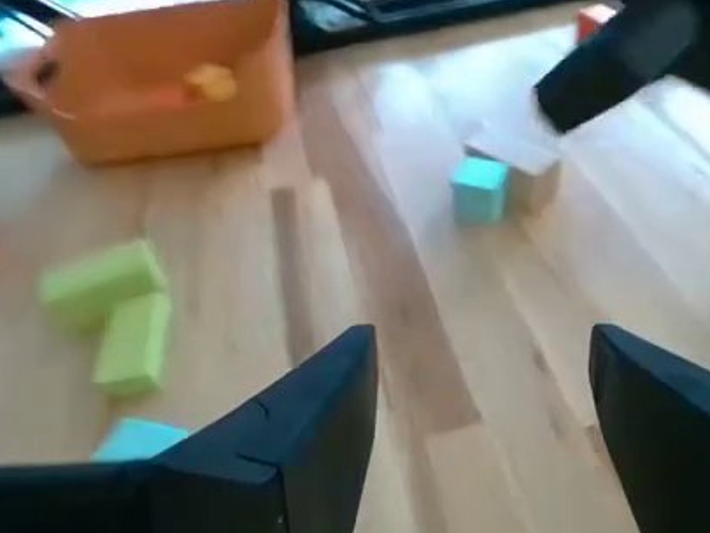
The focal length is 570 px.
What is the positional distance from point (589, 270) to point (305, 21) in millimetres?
413

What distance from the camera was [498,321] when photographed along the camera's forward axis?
313 mm

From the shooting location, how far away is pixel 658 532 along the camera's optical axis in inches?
3.02

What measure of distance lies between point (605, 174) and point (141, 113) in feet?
1.17

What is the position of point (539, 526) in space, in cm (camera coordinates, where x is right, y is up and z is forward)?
(7.8, -11.0, 23.4)

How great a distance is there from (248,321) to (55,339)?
11.6 centimetres

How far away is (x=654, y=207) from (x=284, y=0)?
375 millimetres

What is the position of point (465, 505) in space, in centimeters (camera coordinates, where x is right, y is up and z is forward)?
(4.9, -10.5, 24.7)

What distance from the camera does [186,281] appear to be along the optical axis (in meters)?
0.38

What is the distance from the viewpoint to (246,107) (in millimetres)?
469

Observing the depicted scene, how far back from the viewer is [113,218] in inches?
17.55

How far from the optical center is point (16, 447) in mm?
315

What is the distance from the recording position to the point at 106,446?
0.29 meters

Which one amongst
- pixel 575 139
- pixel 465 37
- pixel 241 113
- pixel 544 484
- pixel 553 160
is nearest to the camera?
pixel 544 484

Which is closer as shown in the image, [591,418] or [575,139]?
[591,418]

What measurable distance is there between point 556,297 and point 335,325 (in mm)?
128

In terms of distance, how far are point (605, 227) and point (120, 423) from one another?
0.30 metres

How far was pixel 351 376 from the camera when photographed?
86mm

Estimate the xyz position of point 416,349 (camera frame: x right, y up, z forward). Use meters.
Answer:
(0.034, -0.045, 0.311)

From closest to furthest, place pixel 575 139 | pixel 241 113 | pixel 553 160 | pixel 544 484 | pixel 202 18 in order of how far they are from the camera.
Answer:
pixel 544 484, pixel 553 160, pixel 575 139, pixel 241 113, pixel 202 18

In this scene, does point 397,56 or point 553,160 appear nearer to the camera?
point 553,160

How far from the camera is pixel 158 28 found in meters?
0.54

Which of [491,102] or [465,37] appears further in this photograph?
[465,37]
